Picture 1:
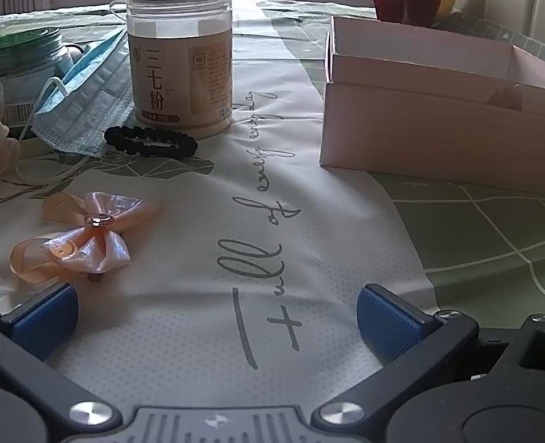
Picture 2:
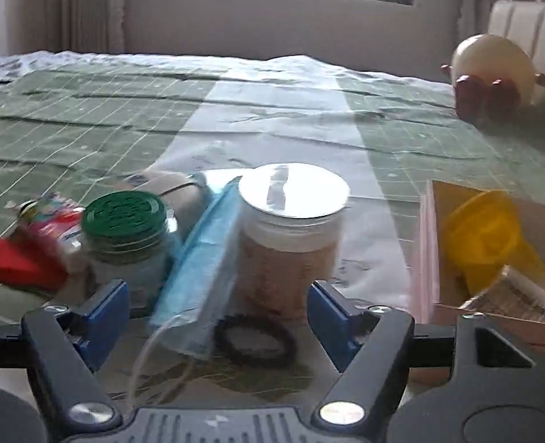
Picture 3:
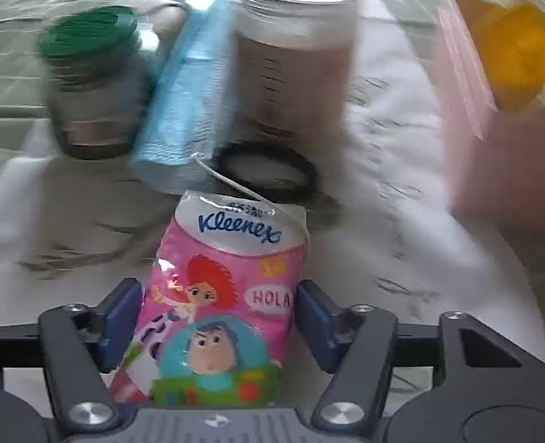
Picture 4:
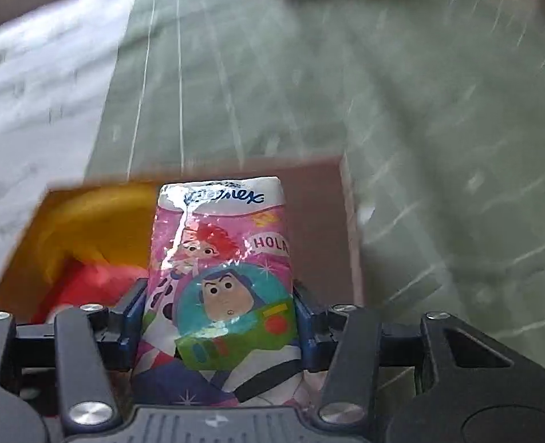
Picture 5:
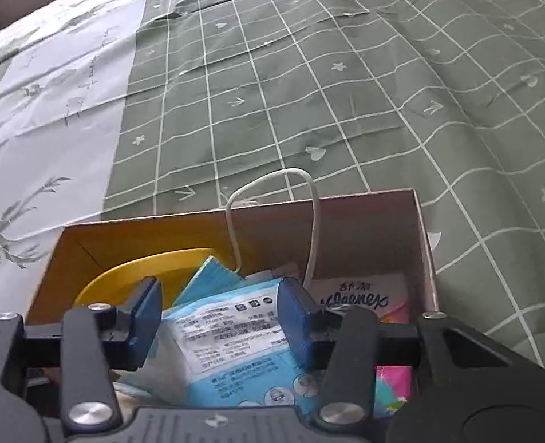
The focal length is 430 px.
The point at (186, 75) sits 43.0 centimeters from the camera.
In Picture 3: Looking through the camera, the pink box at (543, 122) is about 17.3 centimeters away.
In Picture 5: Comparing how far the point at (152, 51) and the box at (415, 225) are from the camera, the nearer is the box at (415, 225).
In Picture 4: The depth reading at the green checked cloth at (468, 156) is 30.6 centimeters.
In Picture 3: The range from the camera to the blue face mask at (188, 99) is 20.9 centimeters.
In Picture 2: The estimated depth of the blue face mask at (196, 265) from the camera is 28.4 centimeters.
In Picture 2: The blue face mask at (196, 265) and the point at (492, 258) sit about 24.5 centimeters from each other.
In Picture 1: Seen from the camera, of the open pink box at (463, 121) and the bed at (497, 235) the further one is the open pink box.
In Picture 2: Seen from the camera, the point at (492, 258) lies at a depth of 33.3 centimeters.
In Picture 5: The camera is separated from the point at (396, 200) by 18.3 centimeters.
